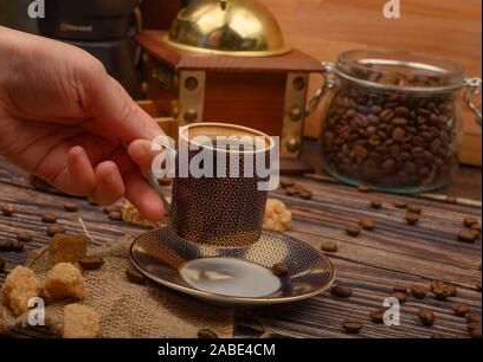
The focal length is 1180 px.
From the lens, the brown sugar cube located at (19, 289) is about 25.1 in away.
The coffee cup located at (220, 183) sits 25.7 in from the camera.
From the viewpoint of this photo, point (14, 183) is 33.6 in away.
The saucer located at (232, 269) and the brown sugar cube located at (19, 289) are 5.3 in apart.
